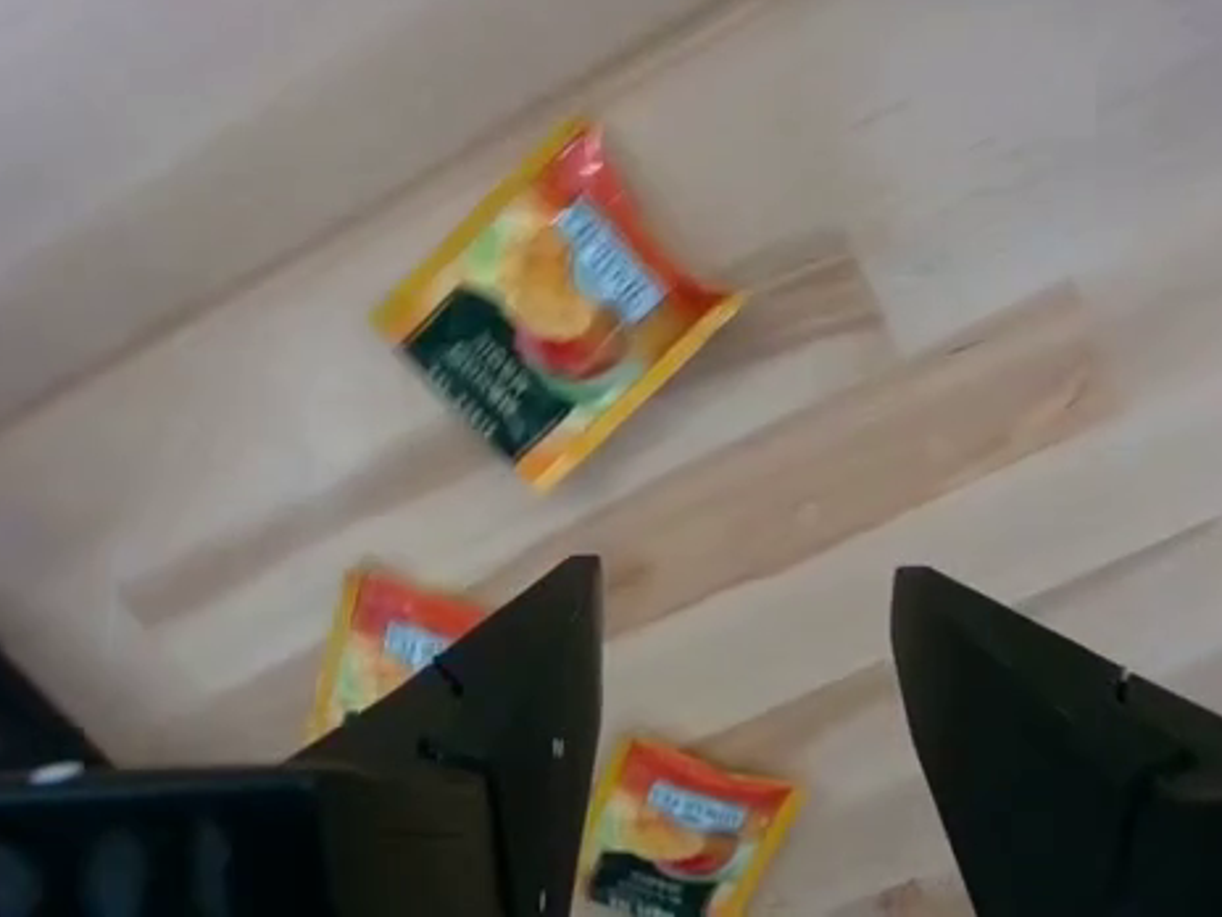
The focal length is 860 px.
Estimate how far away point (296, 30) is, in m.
0.20
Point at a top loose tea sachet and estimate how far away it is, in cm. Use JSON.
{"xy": [557, 296], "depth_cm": 21.5}
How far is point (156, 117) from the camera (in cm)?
20.2
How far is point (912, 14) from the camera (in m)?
0.20
